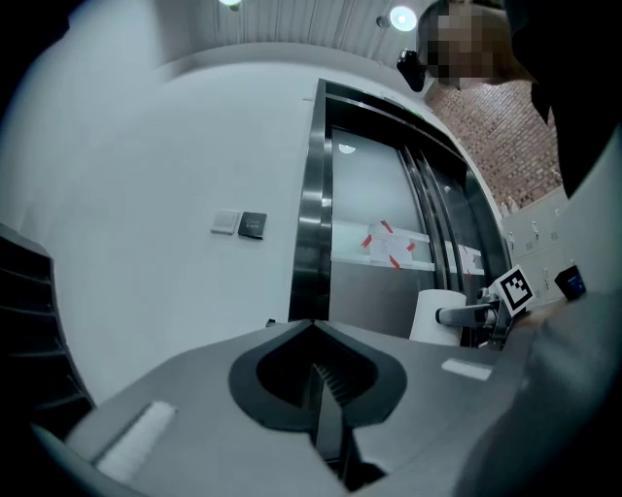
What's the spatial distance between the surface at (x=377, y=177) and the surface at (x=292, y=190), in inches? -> Best guess: 28.8 in.
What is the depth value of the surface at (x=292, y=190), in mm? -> It's 549 mm away.
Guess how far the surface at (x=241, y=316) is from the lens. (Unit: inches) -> Around 15.4 in.
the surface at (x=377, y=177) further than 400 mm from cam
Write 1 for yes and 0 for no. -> 1
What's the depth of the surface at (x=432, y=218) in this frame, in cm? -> Estimated at 80.5 cm.
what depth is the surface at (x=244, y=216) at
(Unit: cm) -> Roughly 47.8 cm from the viewpoint.
